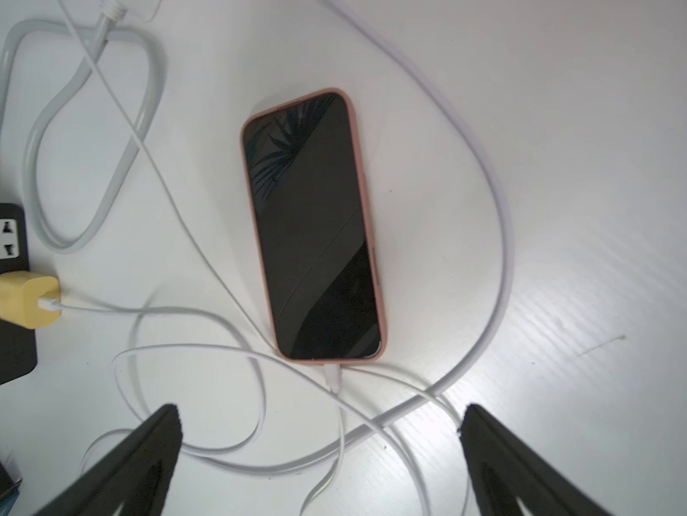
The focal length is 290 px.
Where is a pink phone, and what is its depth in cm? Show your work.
Pixel: (301, 145)
Opposite edges: (257, 239), (370, 221)
Size in pixels = sqrt((370 - 257)^2 + (239 - 221)^2) = 114 px
Physical size ≈ 7.6 cm
Distance from the camera = focal length * physical size / size in pixels = 290 * 7.6 / 114 = 19.3 cm
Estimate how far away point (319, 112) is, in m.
0.173
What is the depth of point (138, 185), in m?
0.233
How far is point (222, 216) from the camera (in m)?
0.210
